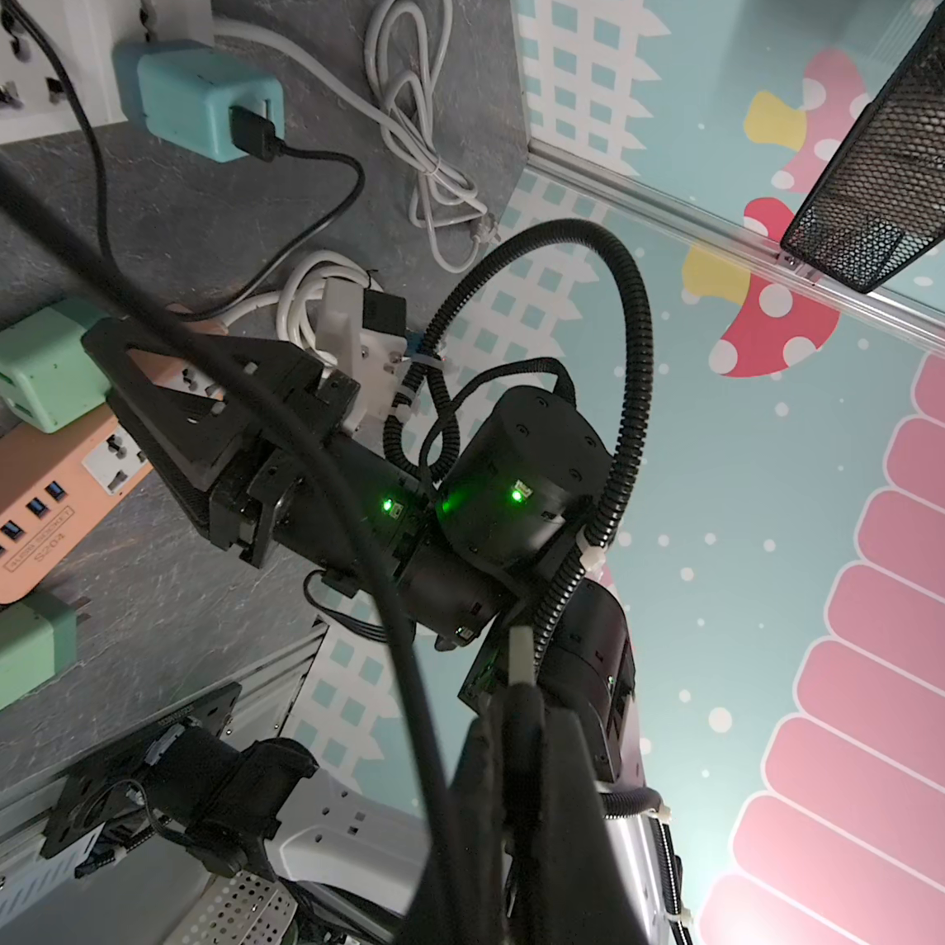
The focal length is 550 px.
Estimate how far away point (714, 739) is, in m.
0.744
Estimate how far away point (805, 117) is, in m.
0.580
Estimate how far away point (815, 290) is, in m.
0.800
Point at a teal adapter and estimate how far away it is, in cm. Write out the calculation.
Position in the image: (180, 81)
Edge pixels: (178, 144), (216, 50)
Size in the image = √((216 - 178)² + (144 - 50)²) = 101 px
Physical size ≈ 3.9 cm
Distance = focal length · physical size / size in the image = 550 · 3.9 / 101 = 21.2 cm
